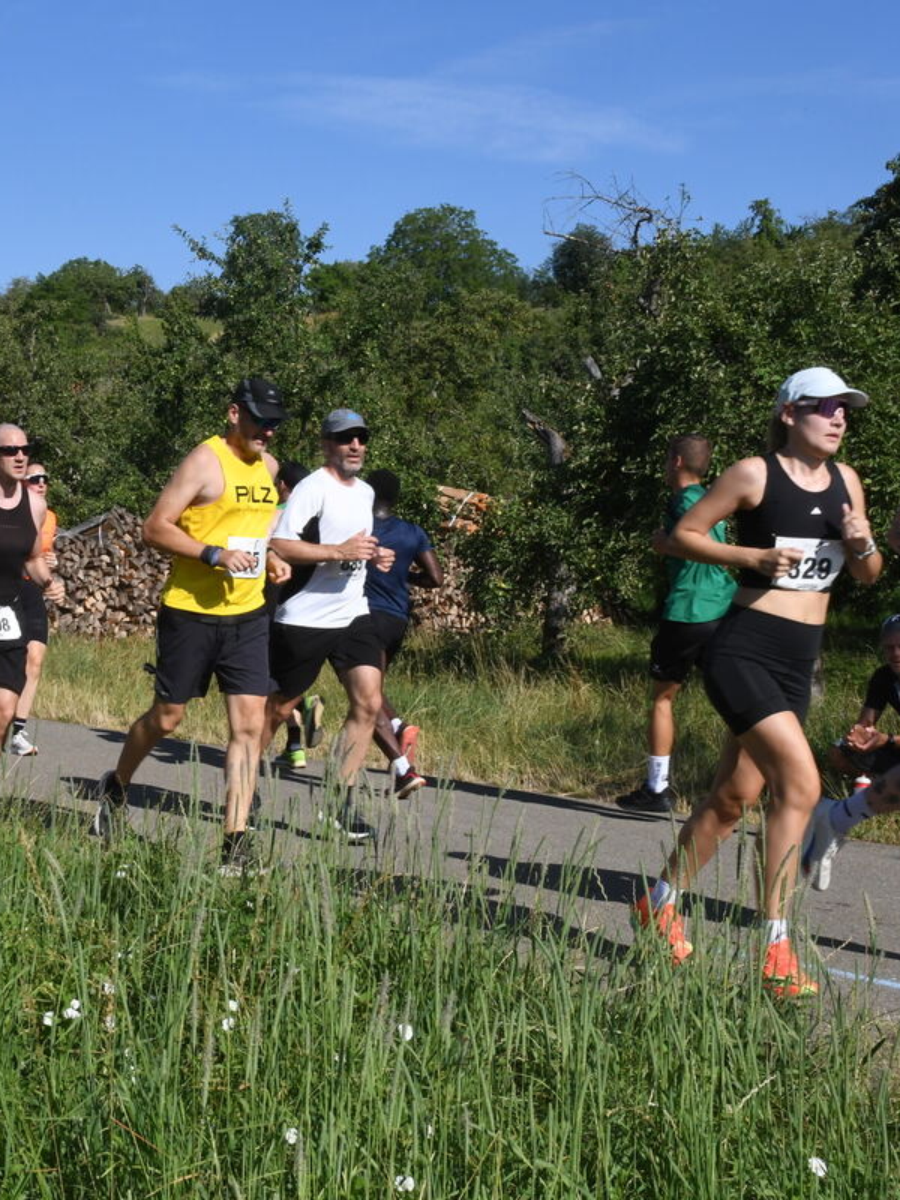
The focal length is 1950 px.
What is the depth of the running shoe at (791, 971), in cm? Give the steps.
Edges: (768, 942), (801, 997)
Actual size across the view ≈ 17.0 cm
Apparent size = √((801 - 768)² + (997 - 942)²) = 64 px
Distance = focal length × actual size / apparent size = 1950 × 17.0 / 64 = 518.0 cm
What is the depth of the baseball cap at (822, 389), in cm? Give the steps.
Edges: (776, 395), (868, 397)
Actual size across the view ≈ 23.7 cm
Apparent size = √((868 - 776)² + (397 - 395)²) = 92 px
Distance = focal length × actual size / apparent size = 1950 × 23.7 / 92 = 502.3 cm
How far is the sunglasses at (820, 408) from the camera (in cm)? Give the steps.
Edges: (792, 410), (851, 405)
Actual size across the view ≈ 15.3 cm
Apparent size = √((851 - 792)² + (410 - 405)²) = 59 px
Distance = focal length × actual size / apparent size = 1950 × 15.3 / 59 = 505.7 cm
